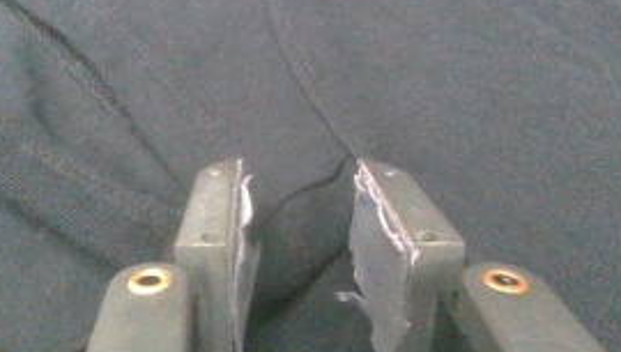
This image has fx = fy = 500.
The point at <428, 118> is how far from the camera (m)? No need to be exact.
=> 0.19 m
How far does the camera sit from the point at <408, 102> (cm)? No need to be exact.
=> 19 cm
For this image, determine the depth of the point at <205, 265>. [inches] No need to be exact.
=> 3 in
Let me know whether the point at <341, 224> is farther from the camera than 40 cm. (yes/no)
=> no
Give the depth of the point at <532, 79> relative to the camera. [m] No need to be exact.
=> 0.21 m
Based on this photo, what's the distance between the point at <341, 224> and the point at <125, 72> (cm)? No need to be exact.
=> 9 cm
